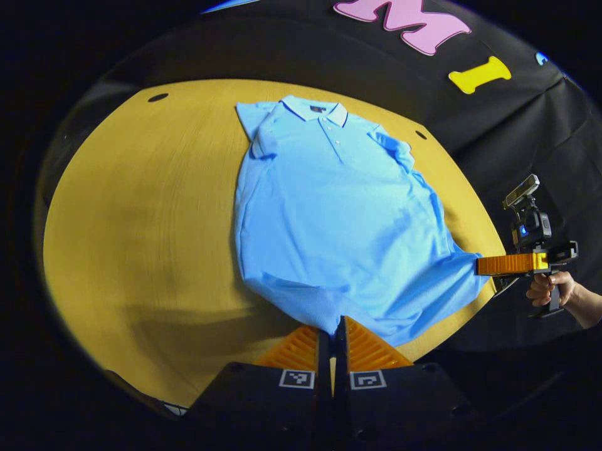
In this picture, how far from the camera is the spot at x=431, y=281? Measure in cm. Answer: 19.8 cm
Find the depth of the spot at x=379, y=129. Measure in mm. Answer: 431 mm
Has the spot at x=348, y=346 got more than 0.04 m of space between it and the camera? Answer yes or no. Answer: Yes
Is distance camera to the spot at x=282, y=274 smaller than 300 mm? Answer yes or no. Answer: Yes
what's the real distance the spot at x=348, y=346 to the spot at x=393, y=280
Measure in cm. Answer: 13.9 cm
